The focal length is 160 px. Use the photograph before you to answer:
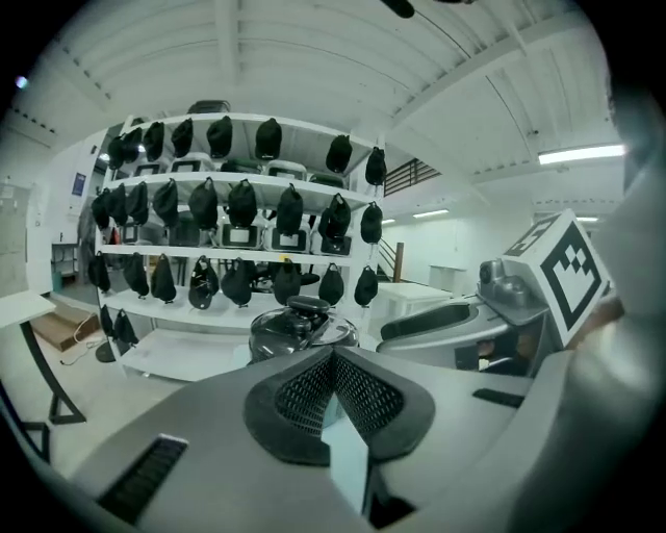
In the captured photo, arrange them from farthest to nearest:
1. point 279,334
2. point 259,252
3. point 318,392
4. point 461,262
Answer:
point 461,262
point 259,252
point 279,334
point 318,392

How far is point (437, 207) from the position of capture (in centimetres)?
374.1

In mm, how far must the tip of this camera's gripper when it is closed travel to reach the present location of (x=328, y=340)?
182

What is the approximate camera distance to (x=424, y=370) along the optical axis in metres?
0.061

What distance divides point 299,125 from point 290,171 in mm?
306

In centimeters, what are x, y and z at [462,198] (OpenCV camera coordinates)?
(337.2, -182.2, 315.9)

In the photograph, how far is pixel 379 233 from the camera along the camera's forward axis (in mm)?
963

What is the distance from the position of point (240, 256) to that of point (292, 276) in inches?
11.81

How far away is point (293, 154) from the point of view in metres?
1.122

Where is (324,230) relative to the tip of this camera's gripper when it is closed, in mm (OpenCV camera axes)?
(-47, -264, 737)

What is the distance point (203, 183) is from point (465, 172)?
3.776 metres

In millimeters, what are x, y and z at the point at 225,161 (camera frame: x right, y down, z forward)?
(-719, -730, 830)

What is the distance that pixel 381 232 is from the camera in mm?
971

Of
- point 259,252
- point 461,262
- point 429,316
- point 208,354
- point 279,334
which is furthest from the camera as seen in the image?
point 461,262

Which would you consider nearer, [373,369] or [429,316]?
[373,369]

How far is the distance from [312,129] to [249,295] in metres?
1.071

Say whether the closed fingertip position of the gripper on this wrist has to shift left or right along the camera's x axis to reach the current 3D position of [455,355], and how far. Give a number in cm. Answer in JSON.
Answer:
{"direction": "right", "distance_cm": 7.6}

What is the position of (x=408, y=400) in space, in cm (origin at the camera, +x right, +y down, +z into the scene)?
(2.8, 4.8, 4.4)

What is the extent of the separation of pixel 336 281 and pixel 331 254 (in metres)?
0.310

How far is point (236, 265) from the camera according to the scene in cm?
73.3

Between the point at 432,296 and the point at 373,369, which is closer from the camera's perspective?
the point at 373,369

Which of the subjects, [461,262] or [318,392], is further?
[461,262]

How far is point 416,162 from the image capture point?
3387mm

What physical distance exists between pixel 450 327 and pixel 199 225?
1.008 meters

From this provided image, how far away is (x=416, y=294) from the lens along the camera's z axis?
1.414 m

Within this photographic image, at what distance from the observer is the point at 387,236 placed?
537.1 centimetres

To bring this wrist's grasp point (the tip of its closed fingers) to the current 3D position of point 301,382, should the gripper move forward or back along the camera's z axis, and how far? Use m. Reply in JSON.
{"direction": "back", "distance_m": 0.044}
